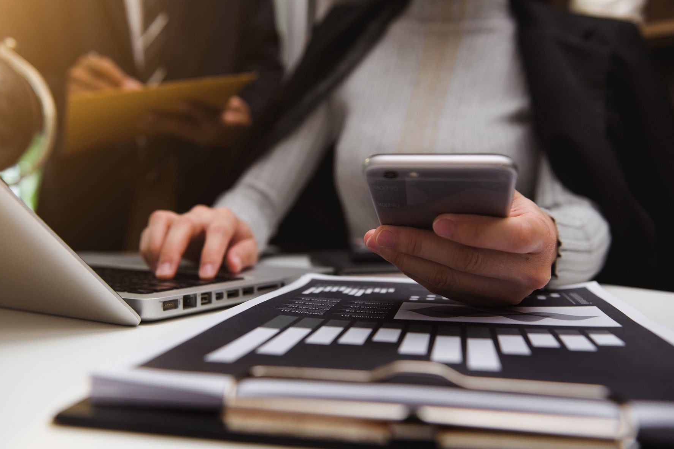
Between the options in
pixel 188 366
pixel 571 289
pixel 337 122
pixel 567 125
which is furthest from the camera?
pixel 337 122

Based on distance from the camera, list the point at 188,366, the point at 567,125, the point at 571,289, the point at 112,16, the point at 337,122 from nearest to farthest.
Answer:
1. the point at 188,366
2. the point at 571,289
3. the point at 567,125
4. the point at 337,122
5. the point at 112,16

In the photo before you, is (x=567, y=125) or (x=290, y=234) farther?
(x=290, y=234)

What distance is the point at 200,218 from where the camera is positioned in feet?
1.83

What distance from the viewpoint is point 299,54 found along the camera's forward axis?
1586 mm

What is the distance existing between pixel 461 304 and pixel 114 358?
252mm

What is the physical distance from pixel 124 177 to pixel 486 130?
0.94 meters

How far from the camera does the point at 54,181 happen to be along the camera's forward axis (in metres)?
1.26

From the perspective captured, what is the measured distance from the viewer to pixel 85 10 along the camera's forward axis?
1.20 metres

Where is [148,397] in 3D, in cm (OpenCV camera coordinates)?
(-8, 7, 20)

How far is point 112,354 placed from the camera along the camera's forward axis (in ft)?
0.96

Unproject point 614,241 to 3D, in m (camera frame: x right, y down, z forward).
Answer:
(0.36, 0.02, 0.65)

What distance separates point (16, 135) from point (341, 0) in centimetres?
102

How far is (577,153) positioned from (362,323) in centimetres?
52

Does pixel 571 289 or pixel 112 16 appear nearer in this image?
pixel 571 289

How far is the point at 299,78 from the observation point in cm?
94

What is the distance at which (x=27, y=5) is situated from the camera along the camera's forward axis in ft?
3.98

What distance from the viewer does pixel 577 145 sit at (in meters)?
0.68

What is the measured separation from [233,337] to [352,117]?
691 millimetres

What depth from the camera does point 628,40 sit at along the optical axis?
839mm

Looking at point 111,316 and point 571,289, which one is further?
point 571,289

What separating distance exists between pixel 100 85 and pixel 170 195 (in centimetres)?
38

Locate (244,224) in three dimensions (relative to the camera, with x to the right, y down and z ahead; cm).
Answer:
(-12, 0, 62)
